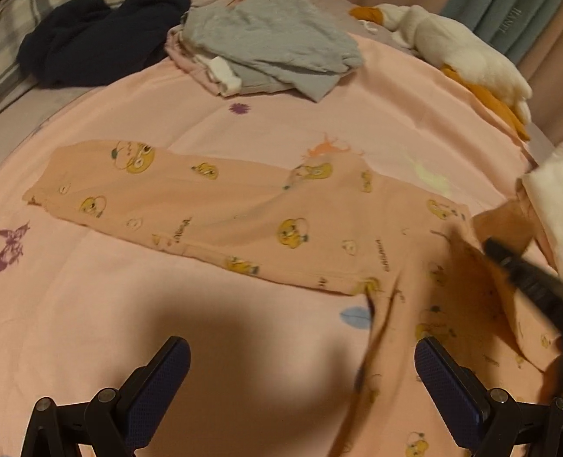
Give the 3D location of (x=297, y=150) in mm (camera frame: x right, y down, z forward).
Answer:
(17, -86, 284)

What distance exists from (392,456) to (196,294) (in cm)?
18.5

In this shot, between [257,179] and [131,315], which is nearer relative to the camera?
[131,315]

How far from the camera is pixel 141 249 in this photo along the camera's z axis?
0.180m

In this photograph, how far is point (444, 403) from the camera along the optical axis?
64 millimetres

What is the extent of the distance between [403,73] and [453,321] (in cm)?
42.0

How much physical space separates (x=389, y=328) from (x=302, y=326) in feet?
0.229

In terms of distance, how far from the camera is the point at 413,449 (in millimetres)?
130

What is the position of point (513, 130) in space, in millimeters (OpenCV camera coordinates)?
(483, -234, 382)

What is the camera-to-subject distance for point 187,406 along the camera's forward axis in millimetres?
129

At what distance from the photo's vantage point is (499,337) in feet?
0.682

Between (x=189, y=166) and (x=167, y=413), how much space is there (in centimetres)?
19.8

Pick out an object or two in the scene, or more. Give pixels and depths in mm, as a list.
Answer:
- bed [89, 312]: 143 mm

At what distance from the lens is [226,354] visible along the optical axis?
0.155 metres

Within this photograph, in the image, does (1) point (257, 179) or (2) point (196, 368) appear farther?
(1) point (257, 179)

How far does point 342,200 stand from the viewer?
231mm

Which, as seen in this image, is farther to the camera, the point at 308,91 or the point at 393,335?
the point at 308,91

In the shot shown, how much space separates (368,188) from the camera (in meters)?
0.264
